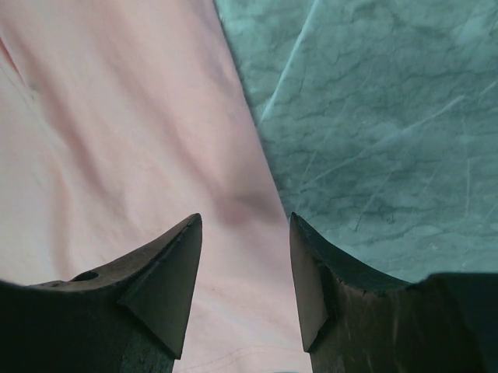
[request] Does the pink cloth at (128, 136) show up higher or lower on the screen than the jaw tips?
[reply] higher
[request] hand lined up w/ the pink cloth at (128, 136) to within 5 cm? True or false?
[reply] false
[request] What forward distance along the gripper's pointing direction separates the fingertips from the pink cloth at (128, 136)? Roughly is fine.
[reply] 5 cm
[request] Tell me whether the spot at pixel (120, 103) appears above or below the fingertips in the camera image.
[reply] above
